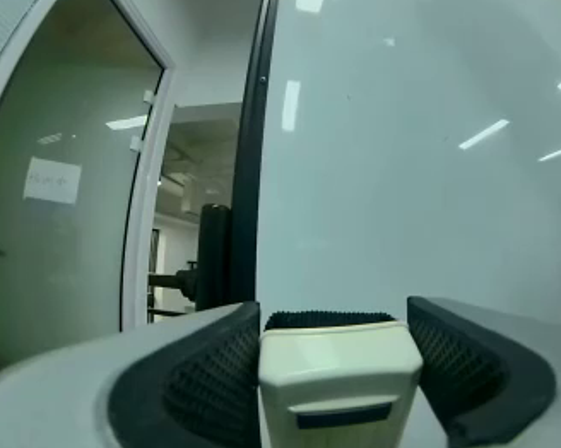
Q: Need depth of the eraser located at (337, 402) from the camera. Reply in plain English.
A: Depth: 0.066 m.
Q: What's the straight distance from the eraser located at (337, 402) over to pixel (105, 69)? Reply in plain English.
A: The distance is about 1.590 m.
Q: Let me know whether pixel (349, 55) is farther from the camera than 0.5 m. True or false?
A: false
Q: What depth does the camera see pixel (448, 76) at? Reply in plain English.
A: Its depth is about 0.196 m.
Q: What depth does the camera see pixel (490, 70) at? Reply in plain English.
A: Looks like 0.194 m.
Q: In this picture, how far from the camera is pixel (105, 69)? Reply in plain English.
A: Close to 1.076 m.
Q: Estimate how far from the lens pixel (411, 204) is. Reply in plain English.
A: Looks like 0.186 m.
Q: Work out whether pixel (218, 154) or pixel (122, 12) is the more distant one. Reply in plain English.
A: It's pixel (218, 154).
